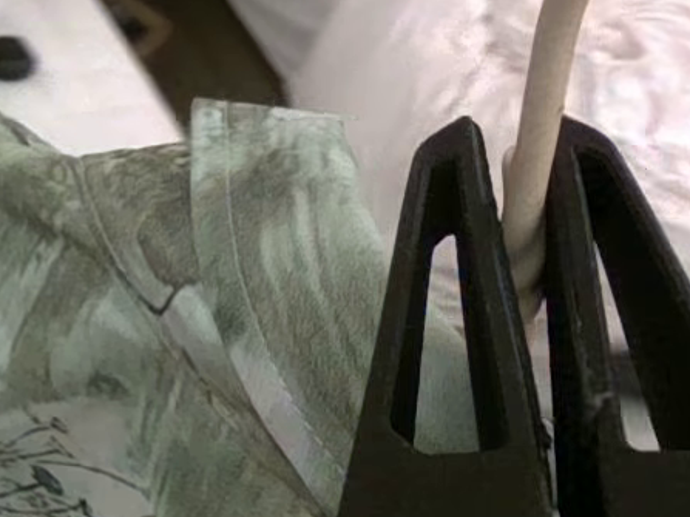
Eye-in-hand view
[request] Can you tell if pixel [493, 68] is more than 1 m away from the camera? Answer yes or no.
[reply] Yes
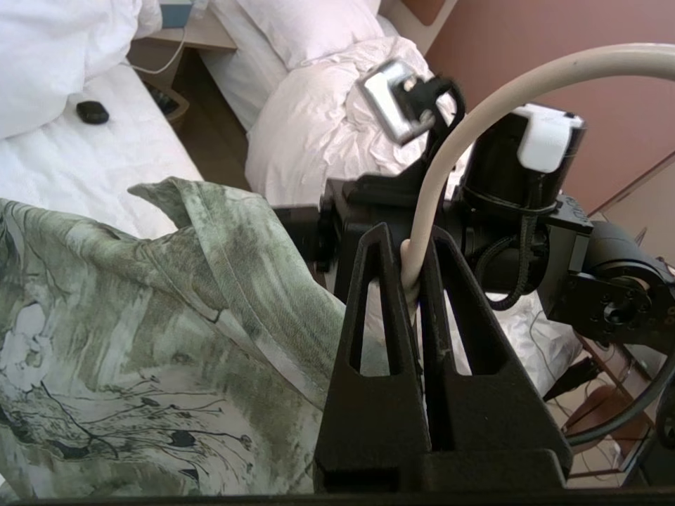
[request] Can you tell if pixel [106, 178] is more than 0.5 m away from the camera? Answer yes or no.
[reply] Yes
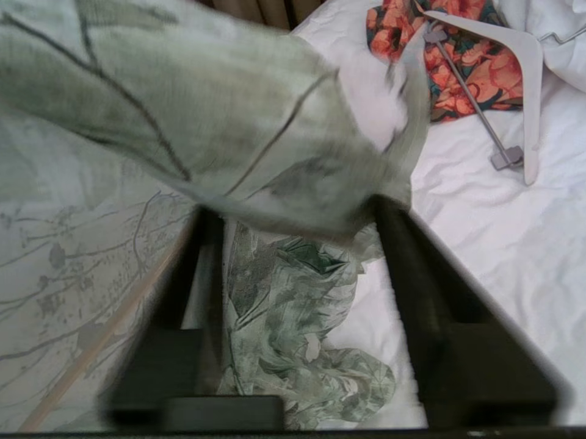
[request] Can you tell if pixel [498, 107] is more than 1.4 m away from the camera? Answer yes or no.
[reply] No
